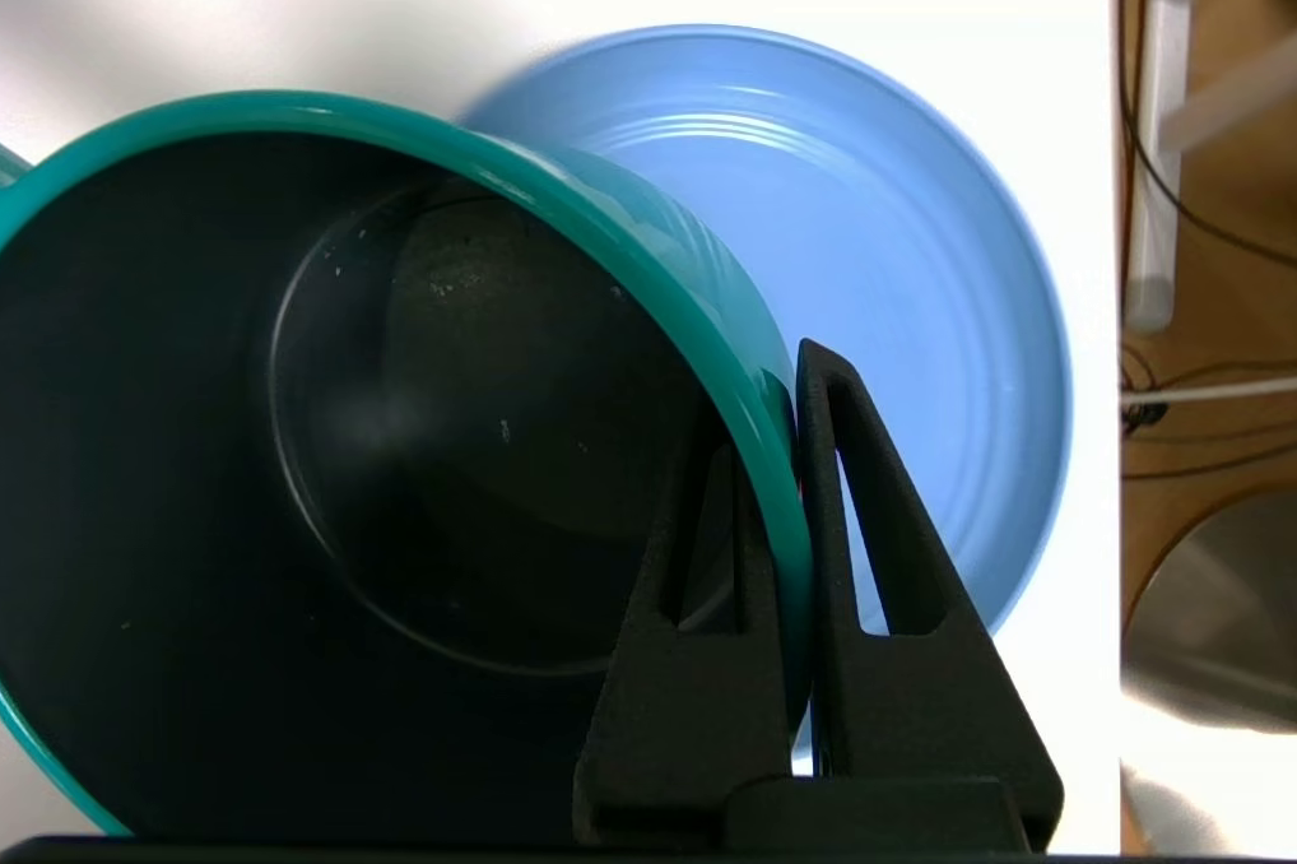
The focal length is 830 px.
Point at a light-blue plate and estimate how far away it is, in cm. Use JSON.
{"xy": [933, 328], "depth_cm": 25.5}
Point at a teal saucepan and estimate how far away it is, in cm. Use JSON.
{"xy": [260, 482], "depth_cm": 11.1}
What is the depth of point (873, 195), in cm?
25.5
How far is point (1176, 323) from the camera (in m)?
1.106
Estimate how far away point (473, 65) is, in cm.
25.2
